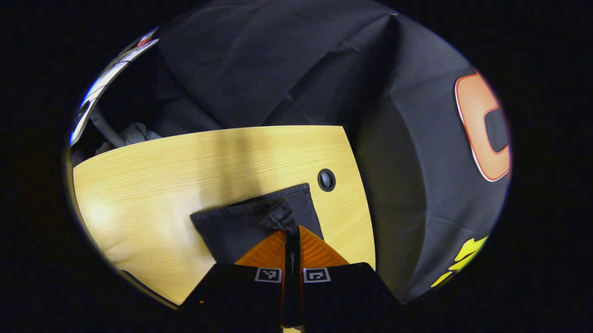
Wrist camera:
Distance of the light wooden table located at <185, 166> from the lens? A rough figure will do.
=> 17 centimetres.
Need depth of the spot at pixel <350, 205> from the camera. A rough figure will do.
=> 34 centimetres.
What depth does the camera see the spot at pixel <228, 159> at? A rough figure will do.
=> 21 centimetres.
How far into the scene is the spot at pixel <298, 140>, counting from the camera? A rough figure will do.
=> 30 centimetres.
